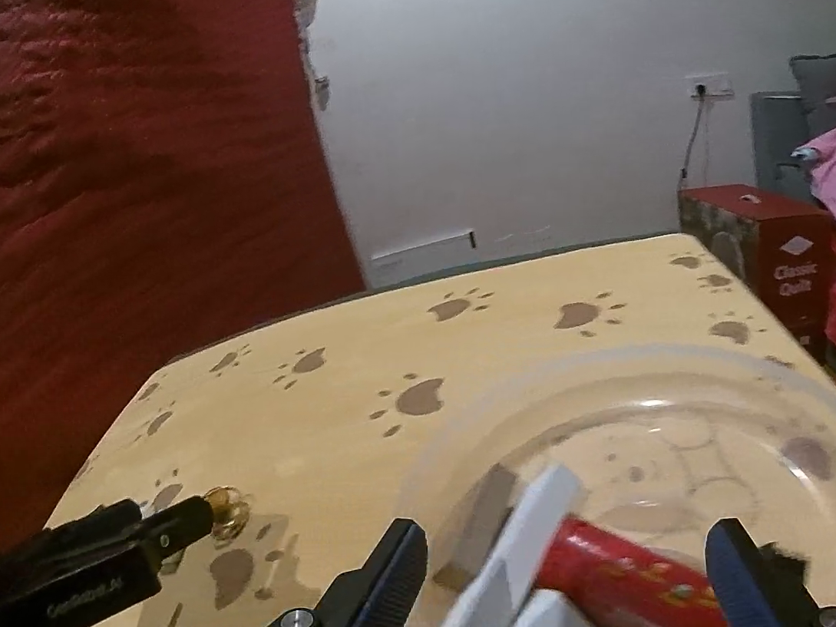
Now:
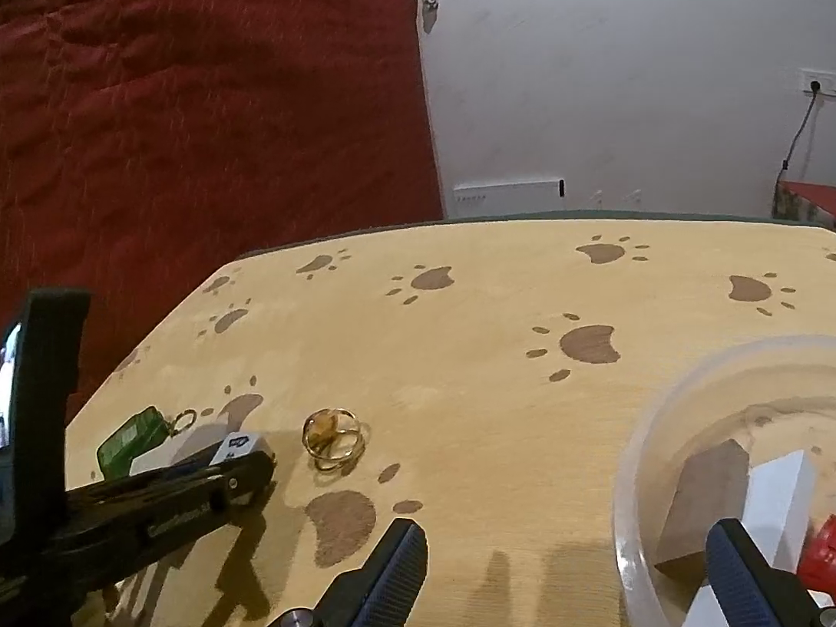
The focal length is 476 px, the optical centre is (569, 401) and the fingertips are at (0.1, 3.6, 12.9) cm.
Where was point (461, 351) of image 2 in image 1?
[322, 423]
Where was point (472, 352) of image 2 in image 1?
[330, 422]
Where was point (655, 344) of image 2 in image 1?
[476, 387]
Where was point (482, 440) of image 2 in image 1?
[330, 495]
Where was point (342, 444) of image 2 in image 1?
[233, 513]
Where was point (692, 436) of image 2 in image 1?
[493, 464]
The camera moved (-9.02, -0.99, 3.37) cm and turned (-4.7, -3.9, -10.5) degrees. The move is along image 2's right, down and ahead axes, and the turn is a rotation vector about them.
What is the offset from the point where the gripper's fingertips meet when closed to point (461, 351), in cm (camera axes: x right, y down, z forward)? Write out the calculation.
In image 1: (322, 423)
Lens distortion: too large to triangulate
Depth by eye ≈ 29.8 cm
Right of the camera ≈ -6.9 cm
Down from the camera ≈ -3.2 cm
From the fingertips = (right, down, depth) - fingertips = (-6.9, -3.2, 29.8) - (0.1, 3.6, 12.9) = (-7.0, -6.8, 16.9) cm
Between the fingers? no
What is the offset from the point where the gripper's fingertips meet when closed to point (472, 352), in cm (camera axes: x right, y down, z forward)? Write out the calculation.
In image 1: (330, 422)
Lens distortion: too large to triangulate
Depth by eye ≈ 29.6 cm
Right of the camera = (x - centre x) * depth / focal length = (472 - 569) * 29.6 / 476 = -6.0 cm
Down from the camera = (y - centre y) * depth / focal length = (352 - 401) * 29.6 / 476 = -3.0 cm
From the fingertips = (right, down, depth) - fingertips = (-6.0, -3.0, 29.6) - (0.1, 3.6, 12.9) = (-6.1, -6.6, 16.7) cm
Between the fingers? no
